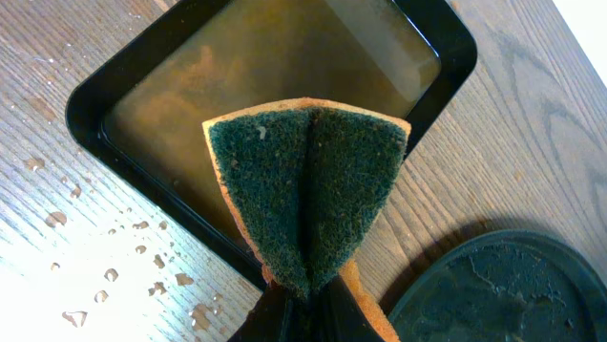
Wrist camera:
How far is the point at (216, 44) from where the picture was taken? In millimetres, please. 234mm.
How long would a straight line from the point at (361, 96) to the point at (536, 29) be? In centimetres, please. 24.9cm.
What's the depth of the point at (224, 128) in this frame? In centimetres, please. 7.2cm.
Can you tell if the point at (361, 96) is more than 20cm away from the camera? Yes.
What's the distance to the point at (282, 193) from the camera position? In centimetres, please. 7.6cm.
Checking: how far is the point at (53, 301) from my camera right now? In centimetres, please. 20.2cm.
